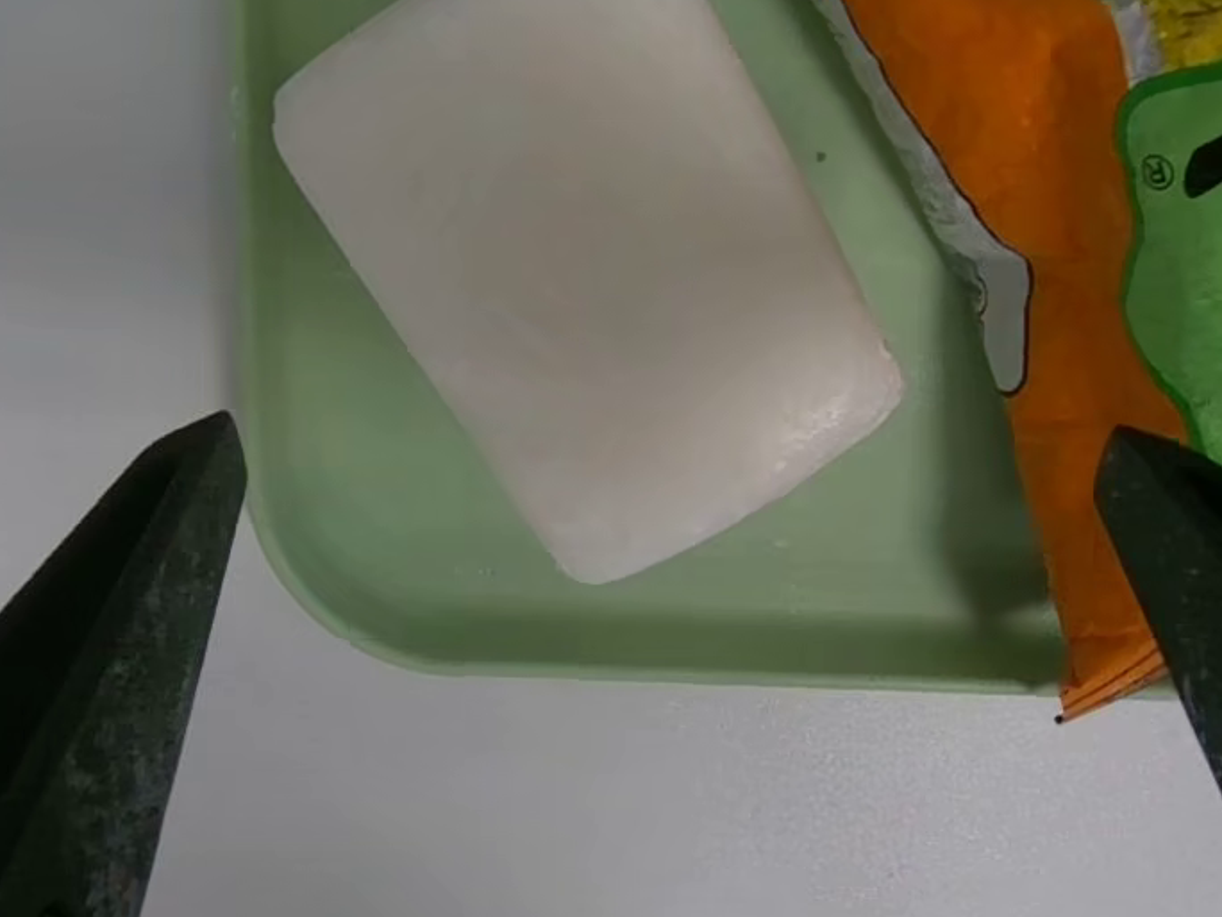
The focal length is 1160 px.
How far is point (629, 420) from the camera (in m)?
0.168
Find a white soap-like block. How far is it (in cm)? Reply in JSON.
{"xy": [527, 134], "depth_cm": 15.5}
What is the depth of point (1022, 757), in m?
0.222
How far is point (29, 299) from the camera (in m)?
0.188
